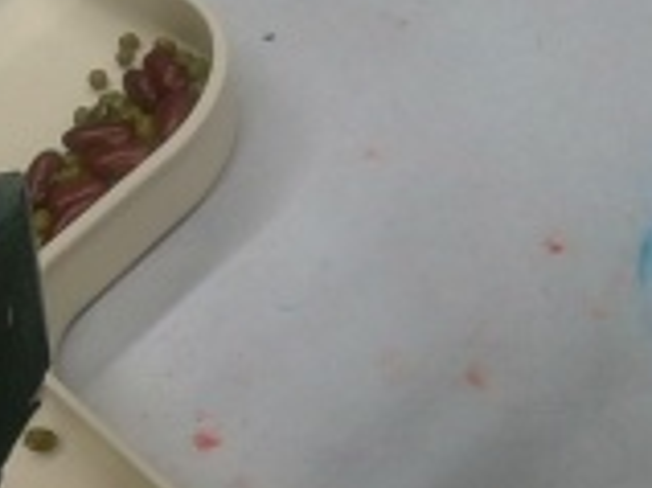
Please estimate how far the beans seen at (116, 141) lies from point (354, 481).
8.8 cm
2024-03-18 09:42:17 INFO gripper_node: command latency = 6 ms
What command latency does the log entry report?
6 ms
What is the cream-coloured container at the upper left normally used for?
It is normally used for holding or carrying small items.
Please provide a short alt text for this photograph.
Red and green beans in a cream container on a stained pale surface.
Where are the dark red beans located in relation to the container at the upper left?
The dark red beans are inside the container, along its edge.
Does point (596, 166) lie farther from the camera than point (354, 481)? Reply YES or NO.
YES
